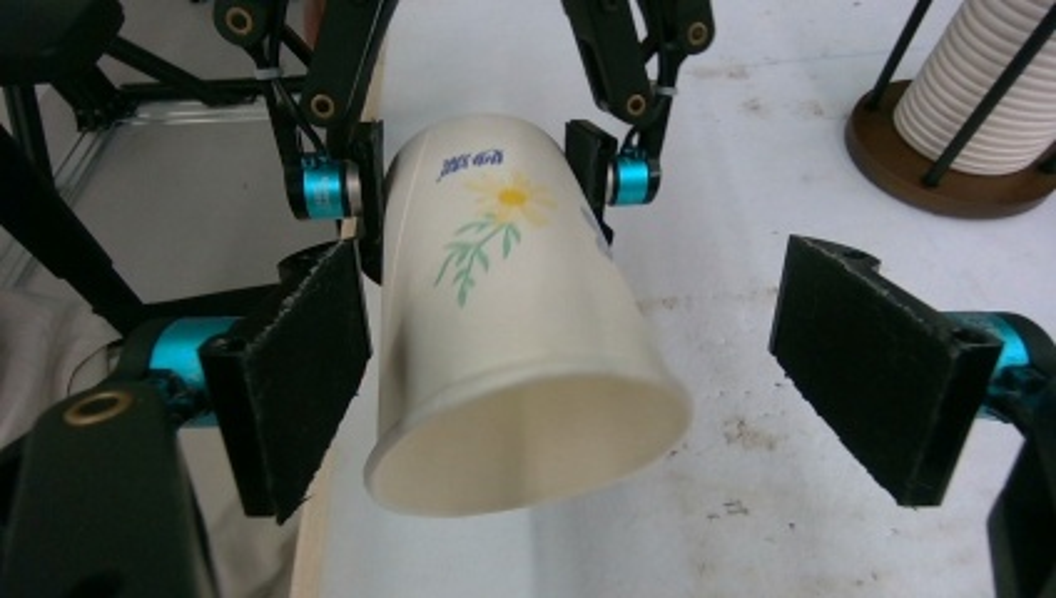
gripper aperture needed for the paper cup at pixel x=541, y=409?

5.2 cm.

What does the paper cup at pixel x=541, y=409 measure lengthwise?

9.0 cm.

